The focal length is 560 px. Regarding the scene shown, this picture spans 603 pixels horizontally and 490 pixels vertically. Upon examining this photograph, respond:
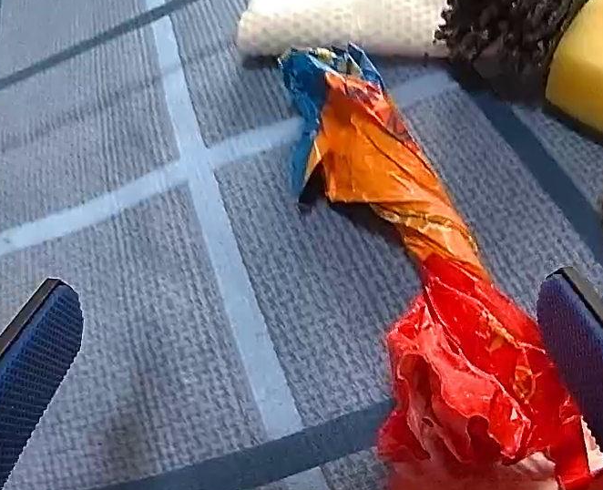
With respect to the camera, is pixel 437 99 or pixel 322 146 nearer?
pixel 322 146

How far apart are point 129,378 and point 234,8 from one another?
0.168 metres

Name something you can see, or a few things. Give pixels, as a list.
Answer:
- white foam net (348, 2)

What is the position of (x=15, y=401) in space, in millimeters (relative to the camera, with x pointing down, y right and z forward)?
(31, -50, 90)

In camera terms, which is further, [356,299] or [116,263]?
[116,263]

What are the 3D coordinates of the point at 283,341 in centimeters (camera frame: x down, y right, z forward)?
(2.7, -0.5, 15.3)

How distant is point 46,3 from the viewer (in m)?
0.282

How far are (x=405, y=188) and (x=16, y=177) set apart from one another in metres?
0.157

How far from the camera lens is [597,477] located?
0.317 ft

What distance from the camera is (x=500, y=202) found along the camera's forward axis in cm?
16.5

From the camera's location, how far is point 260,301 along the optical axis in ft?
0.528

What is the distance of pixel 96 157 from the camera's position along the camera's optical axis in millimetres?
206

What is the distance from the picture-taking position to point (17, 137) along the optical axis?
0.731 ft

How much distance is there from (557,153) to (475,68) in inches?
1.91

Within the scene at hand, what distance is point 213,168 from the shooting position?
19.0 cm

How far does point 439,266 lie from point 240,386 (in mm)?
61

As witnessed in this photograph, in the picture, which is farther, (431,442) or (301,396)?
(301,396)

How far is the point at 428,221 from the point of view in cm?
14.6
